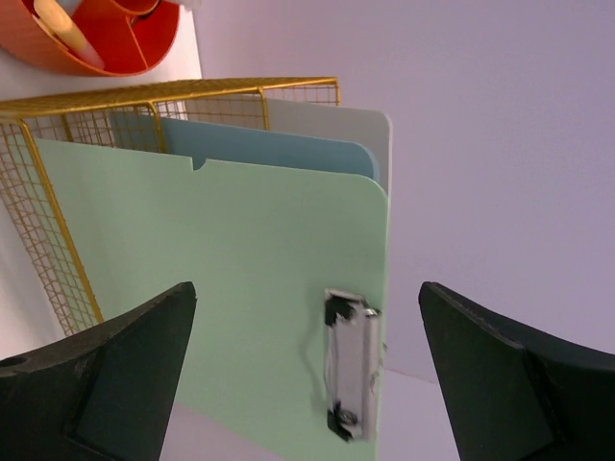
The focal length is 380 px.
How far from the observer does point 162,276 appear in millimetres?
263

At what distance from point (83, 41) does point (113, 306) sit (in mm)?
202

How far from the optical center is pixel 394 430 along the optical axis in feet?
1.557

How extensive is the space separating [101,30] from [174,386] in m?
0.310

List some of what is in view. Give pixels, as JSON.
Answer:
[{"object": "blue folder", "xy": [280, 149]}, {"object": "metal clip", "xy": [351, 365]}, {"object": "green clipboard", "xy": [240, 306]}]

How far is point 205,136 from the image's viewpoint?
251 millimetres

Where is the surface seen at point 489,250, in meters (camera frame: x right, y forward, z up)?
(0.202, 0.427, -0.019)

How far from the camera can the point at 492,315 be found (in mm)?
104

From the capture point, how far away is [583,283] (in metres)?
0.395

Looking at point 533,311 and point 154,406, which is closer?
point 154,406

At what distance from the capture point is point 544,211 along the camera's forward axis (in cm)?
38.6

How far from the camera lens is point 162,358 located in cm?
11.5

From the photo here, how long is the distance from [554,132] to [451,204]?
0.120m

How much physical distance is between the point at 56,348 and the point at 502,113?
1.319ft

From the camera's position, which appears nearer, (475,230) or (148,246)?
(148,246)

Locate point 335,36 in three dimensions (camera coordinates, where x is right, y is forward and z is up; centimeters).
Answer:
(2.6, 41.2, 21.6)

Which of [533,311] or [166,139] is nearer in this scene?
[166,139]

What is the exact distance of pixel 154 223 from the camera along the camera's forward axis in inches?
9.72
